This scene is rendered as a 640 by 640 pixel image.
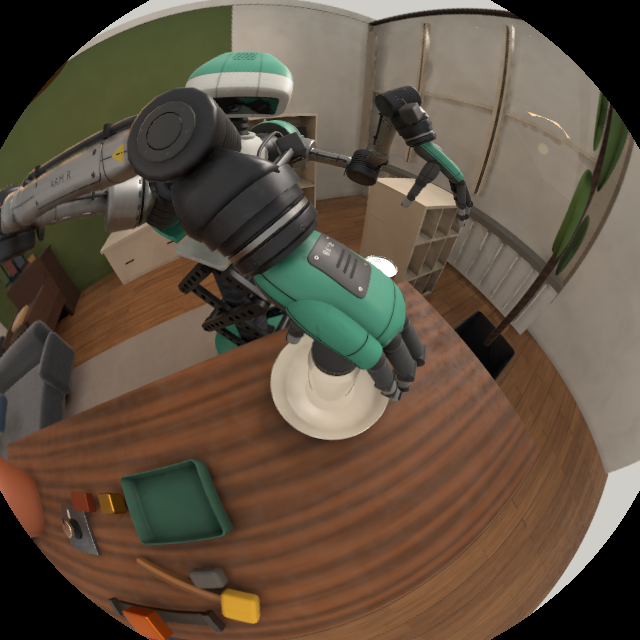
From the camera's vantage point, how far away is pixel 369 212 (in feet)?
4.20

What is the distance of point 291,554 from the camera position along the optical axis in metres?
0.22

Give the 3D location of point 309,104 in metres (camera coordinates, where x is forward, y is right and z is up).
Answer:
(1.680, -0.124, 2.543)

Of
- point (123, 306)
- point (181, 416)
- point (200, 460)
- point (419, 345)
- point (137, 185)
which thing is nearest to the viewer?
point (419, 345)

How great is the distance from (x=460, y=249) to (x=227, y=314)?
205.0cm

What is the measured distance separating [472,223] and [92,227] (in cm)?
402.9

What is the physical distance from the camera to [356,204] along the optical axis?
2.79 m

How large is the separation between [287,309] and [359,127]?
3366mm

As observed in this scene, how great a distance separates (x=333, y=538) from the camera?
9.51 inches

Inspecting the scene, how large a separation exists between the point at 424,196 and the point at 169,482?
1.51 meters

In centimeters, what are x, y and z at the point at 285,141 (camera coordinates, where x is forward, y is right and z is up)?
(14.2, -3.0, 15.3)

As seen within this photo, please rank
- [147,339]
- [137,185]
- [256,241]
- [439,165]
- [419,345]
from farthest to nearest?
[147,339]
[439,165]
[137,185]
[419,345]
[256,241]

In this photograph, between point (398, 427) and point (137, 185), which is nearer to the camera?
point (137, 185)

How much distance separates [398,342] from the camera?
0.445 feet

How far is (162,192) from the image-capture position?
234 mm

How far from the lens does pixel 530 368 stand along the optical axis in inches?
48.86

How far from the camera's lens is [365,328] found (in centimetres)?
12.5

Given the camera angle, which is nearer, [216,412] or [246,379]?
[216,412]

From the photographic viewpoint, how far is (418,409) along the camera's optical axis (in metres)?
0.39

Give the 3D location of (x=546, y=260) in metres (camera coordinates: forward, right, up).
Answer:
(1.110, 1.971, 0.518)

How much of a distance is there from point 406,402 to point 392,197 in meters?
1.09

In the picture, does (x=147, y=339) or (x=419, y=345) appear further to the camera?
(x=147, y=339)

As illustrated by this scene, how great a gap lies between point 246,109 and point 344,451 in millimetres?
680
